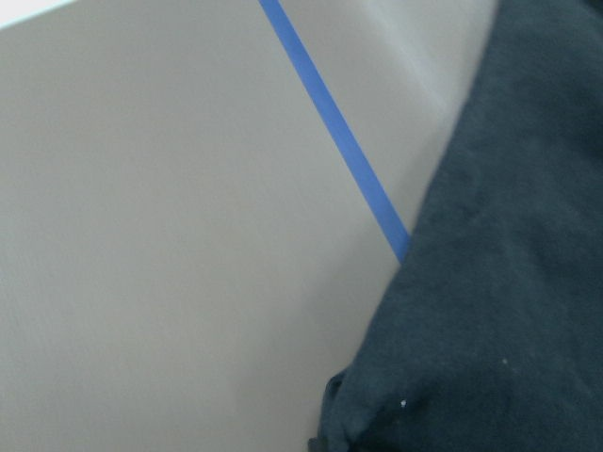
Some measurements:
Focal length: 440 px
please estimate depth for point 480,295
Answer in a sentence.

Point 480,295 sits 0.186 meters from the camera.

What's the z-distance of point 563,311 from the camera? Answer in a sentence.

The distance from the camera to point 563,311 is 0.188 meters.

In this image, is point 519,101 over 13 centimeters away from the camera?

Yes

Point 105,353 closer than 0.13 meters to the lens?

No

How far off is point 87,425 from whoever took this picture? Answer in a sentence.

Point 87,425 appears at a camera distance of 0.183 meters.

